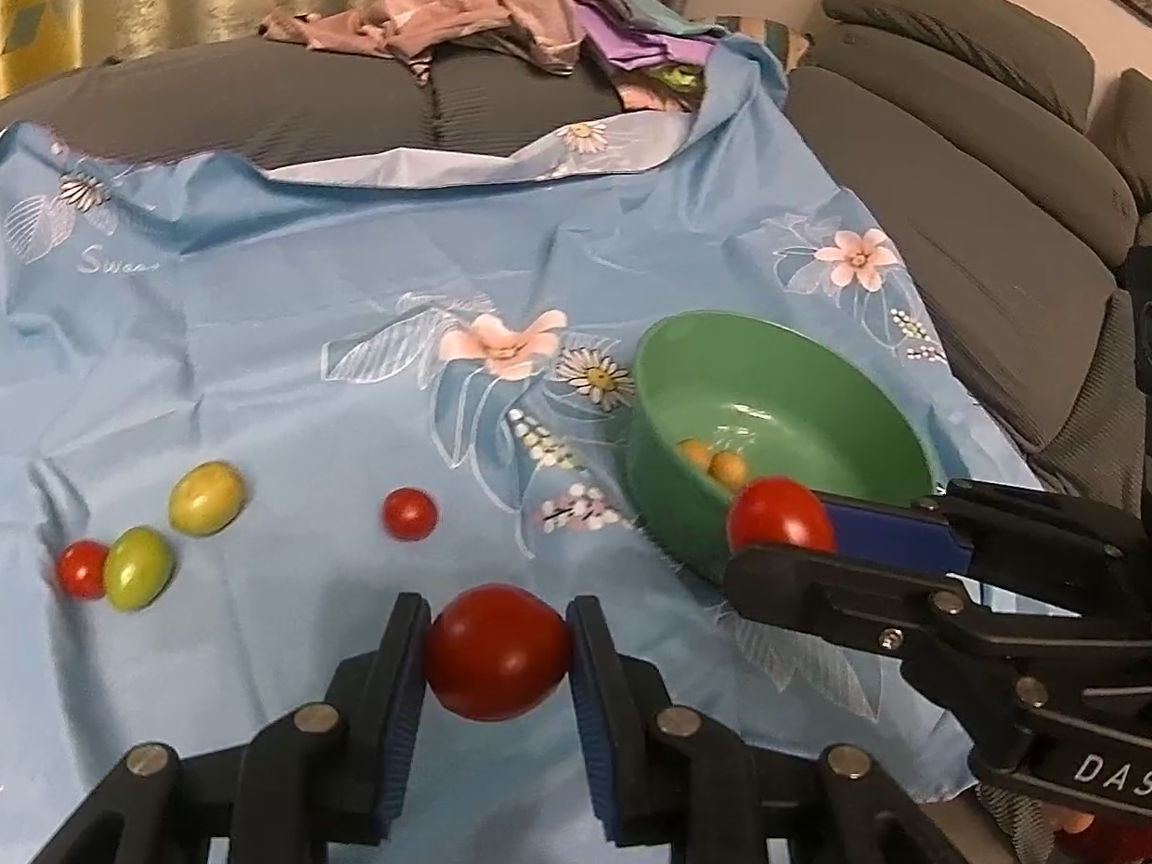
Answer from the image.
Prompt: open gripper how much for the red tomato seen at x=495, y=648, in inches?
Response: ~1.0 inches

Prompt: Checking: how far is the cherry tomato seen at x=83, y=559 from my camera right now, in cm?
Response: ~22.7 centimeters

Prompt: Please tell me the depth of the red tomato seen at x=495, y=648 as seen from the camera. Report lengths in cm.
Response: ~10.2 centimeters

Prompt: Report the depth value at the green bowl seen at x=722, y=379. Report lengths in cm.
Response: ~38.3 centimeters

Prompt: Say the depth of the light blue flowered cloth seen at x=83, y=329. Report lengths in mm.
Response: ~362 millimeters

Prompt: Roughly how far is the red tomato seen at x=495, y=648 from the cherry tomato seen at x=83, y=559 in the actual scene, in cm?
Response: ~24.5 centimeters

